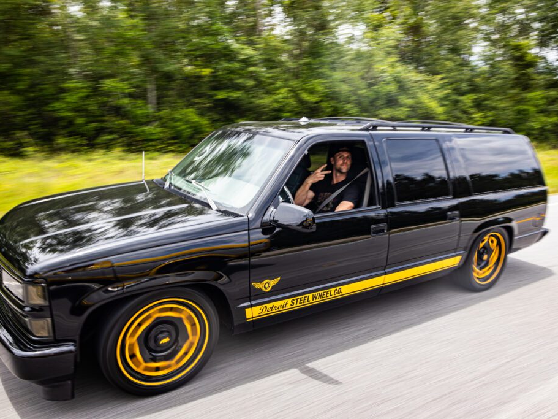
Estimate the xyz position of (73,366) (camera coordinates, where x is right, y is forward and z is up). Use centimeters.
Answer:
(-121, 290, -92)

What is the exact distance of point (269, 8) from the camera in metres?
15.2

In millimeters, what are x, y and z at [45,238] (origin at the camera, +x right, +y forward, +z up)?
(-1503, 3182, -189)

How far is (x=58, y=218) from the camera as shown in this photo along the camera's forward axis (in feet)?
11.7

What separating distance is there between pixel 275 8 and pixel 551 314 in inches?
517

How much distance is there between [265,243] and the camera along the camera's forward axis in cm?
350

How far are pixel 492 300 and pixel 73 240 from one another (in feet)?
13.1

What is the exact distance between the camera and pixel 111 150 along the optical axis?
12292 millimetres

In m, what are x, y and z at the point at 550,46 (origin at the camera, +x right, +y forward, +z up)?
(12.43, 22.40, 7.45)

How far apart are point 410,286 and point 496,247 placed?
3.44 feet

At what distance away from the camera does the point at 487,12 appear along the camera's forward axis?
2108cm

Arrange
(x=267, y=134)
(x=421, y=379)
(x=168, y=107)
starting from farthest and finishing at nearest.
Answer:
(x=168, y=107) > (x=267, y=134) > (x=421, y=379)

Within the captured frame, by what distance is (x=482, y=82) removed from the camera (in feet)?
69.2

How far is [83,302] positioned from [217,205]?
120 cm

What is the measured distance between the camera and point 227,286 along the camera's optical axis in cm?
337

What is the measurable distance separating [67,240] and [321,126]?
2.29 meters

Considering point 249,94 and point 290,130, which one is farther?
point 249,94

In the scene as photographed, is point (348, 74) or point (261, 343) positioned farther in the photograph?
point (348, 74)

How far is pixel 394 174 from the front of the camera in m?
4.24

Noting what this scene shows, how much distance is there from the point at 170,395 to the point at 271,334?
1.10 metres

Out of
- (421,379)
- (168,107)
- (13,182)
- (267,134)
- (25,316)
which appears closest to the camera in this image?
(25,316)

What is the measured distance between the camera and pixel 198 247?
10.6 feet

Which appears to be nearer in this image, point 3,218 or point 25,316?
point 25,316
